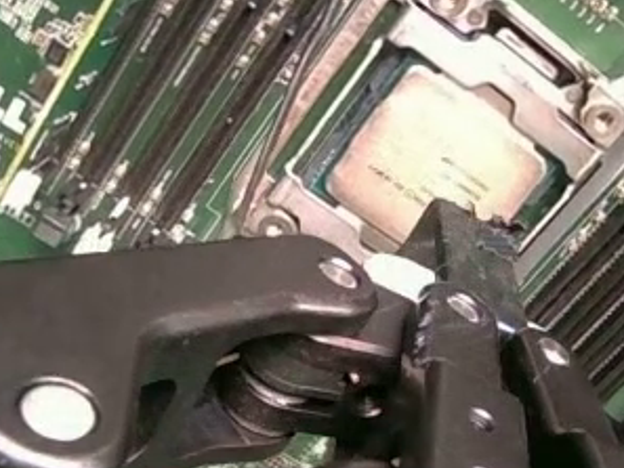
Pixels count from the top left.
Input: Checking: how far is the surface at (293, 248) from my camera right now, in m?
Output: roughly 0.115 m
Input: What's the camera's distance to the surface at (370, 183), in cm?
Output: roughly 20.2 cm
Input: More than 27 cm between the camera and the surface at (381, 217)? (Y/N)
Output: N
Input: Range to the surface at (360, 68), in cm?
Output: roughly 19.5 cm
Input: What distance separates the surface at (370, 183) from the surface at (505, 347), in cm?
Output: roughly 8.1 cm
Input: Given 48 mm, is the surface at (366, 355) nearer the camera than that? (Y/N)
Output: N
